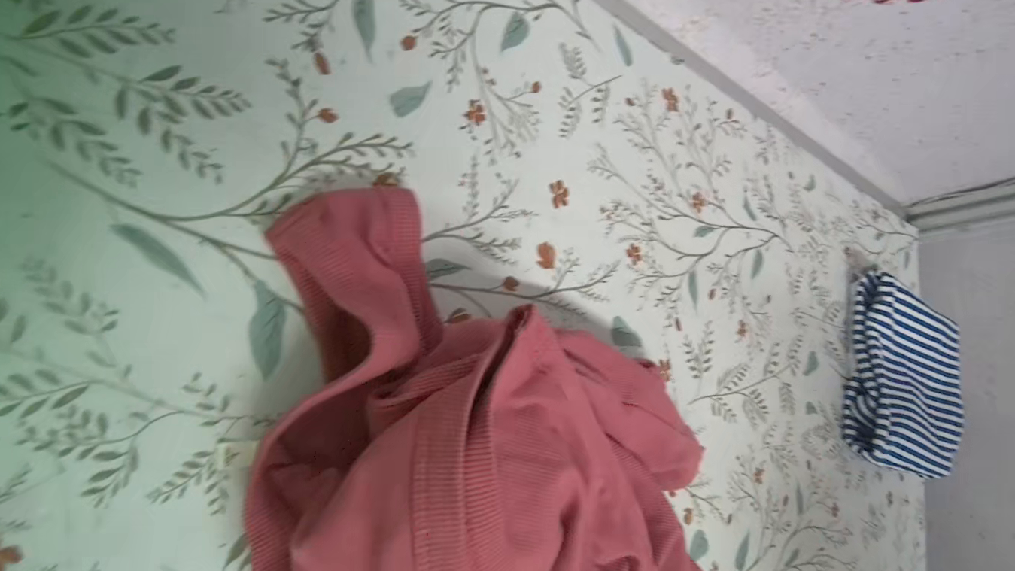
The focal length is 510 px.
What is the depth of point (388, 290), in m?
0.22
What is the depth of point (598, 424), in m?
0.25
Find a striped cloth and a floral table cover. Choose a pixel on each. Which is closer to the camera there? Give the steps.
Striped cloth: at (904, 388), depth ~ 51.4 cm
Floral table cover: at (161, 59), depth ~ 20.5 cm
Comparison: 20.5 < 51.4
Closer to the camera: floral table cover
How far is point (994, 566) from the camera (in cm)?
60.2
